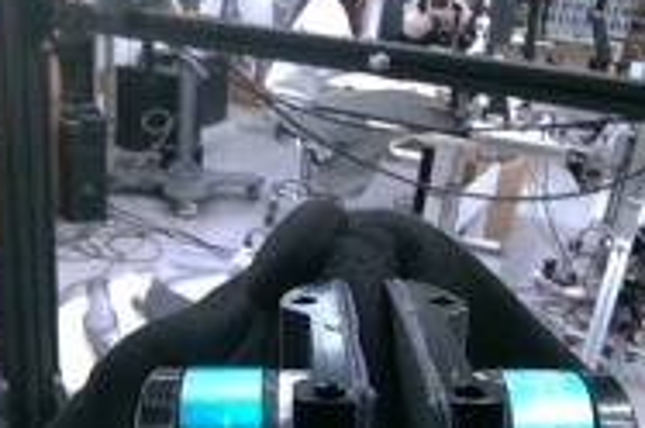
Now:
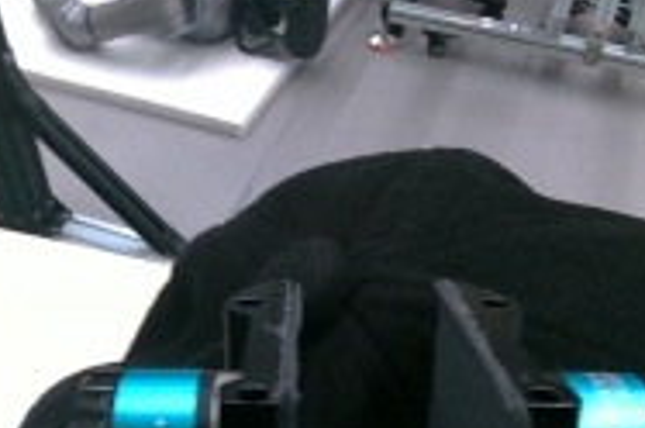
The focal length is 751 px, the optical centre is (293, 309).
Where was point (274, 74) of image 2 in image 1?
hidden
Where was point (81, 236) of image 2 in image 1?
out of view
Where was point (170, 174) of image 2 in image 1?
out of view
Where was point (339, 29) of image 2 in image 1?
hidden
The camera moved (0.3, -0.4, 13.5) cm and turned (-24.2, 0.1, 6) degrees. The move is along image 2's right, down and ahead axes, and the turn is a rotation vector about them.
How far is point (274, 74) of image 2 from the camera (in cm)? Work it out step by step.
In image 1: hidden, so can't triangulate
Estimated depth: about 173.9 cm
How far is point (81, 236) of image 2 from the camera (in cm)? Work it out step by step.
In image 1: out of view, so can't triangulate
Estimated depth: about 141.4 cm
